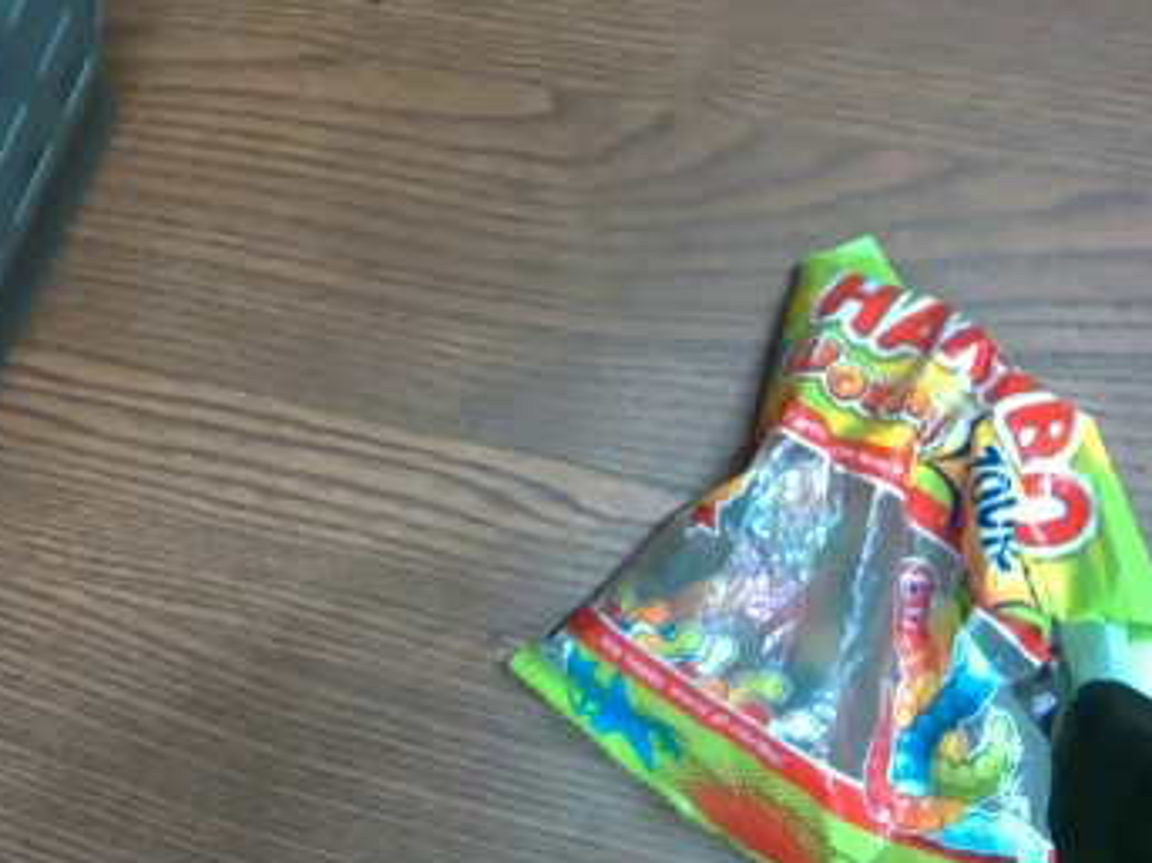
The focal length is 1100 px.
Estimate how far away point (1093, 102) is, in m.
0.345
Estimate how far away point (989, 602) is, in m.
0.259
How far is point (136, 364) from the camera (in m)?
0.346
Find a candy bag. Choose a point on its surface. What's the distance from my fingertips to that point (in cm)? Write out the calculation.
Where the fingertips would meet: at (455, 742), depth ≈ 9.5 cm
Candy bag: at (801, 666), depth ≈ 26.7 cm
Ahead = object depth - fingertip depth = 26.7 - 9.5 = 17.2 cm
Right of the fingertips ≈ 8.3 cm
Down from the fingertips ≈ 4.2 cm
Total distance = √(ahead² + right² + down²) = √(17.2² + 8.3² + 4.2²) = 19.6 cm
